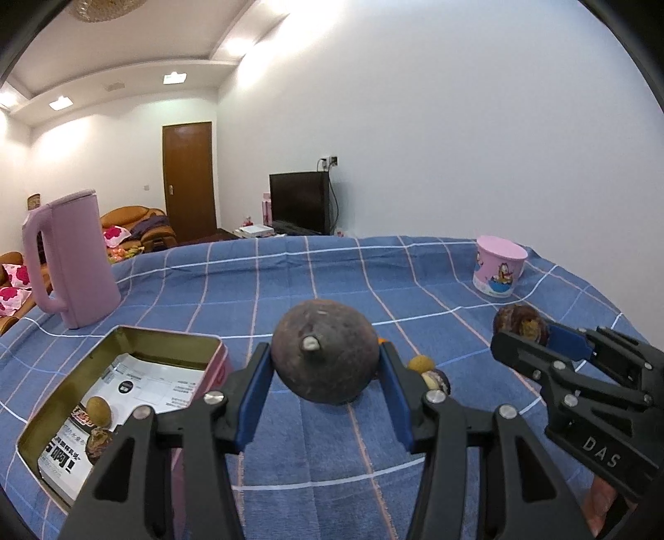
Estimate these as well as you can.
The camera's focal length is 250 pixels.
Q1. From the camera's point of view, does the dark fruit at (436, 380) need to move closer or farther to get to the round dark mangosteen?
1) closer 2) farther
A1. 1) closer

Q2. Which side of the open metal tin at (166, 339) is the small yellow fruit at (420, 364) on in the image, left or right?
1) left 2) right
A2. 2) right

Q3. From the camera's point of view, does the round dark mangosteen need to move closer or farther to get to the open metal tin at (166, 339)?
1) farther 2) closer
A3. 1) farther

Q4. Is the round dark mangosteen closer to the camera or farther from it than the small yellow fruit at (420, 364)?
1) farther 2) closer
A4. 2) closer

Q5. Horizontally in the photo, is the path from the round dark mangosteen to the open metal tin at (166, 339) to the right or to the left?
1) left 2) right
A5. 1) left

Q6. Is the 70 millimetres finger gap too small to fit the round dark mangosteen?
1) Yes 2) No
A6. 2) No

